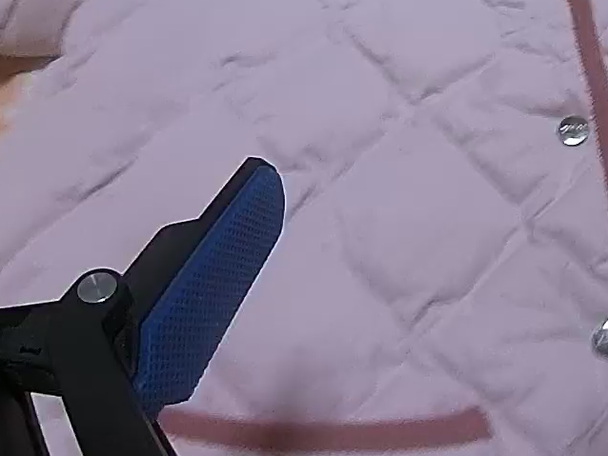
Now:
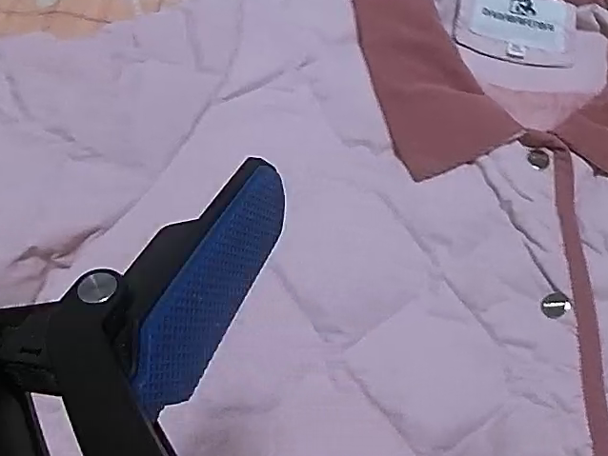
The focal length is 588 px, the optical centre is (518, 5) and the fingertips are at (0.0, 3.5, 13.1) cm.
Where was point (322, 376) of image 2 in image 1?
[319, 35]
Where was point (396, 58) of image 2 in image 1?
out of view
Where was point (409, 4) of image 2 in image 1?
out of view
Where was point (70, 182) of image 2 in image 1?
out of view
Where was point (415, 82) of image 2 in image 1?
out of view
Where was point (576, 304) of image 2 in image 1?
out of view
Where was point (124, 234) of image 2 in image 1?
out of view
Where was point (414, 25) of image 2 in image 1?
out of view
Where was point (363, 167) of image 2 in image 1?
out of view
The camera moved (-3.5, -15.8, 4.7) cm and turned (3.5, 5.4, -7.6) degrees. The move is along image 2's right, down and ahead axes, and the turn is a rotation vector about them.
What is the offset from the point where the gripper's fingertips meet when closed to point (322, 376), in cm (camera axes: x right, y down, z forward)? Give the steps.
In image 1: (319, 35)
Lens distortion: too large to triangulate
Estimated depth: about 22.0 cm
Right of the camera: about -9.0 cm
Down from the camera: about 17.1 cm
Offset = (right, down, depth) - fingertips = (-9.0, 17.1, 22.0) - (0.0, 3.5, 13.1) = (-9.0, 13.6, 8.9) cm
If I closed now, would that point be between the fingertips? no
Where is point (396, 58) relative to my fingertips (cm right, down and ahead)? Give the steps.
In image 1: out of view, so can't triangulate
Estimated depth: about 35.2 cm
Right of the camera = (x - centre x) * depth / focal length = (396 - 518) * 35.2 / 588 = -7.3 cm
Down from the camera = (y - centre y) * depth / focal length = (58 - 5) * 35.2 / 588 = 3.2 cm
Offset = (right, down, depth) - fingertips = (-7.3, 3.2, 35.2) - (0.0, 3.5, 13.1) = (-7.3, -0.3, 22.1) cm
If I closed now, would that point be between the fingertips? no
